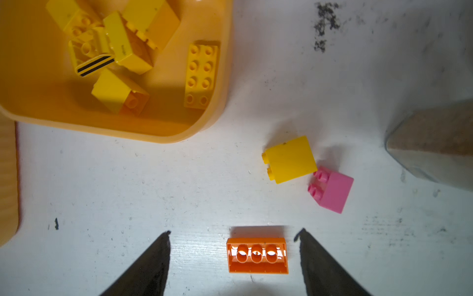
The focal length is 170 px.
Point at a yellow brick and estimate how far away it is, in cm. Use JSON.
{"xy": [202, 58], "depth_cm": 17.8}
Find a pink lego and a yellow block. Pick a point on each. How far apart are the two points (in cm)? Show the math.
Pink lego: at (330, 186), depth ≈ 14.7 cm
Yellow block: at (289, 159), depth ≈ 15.1 cm
Gap across the image ≈ 4.1 cm
Depth gap = 15.1 - 14.7 = 0.4 cm
Distance = √(gap across the image² + depth gap²) = √(4.1² + 0.4²) = 4.1 cm
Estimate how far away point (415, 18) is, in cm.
15.8
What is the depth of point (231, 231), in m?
0.195
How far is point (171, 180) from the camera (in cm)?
20.6
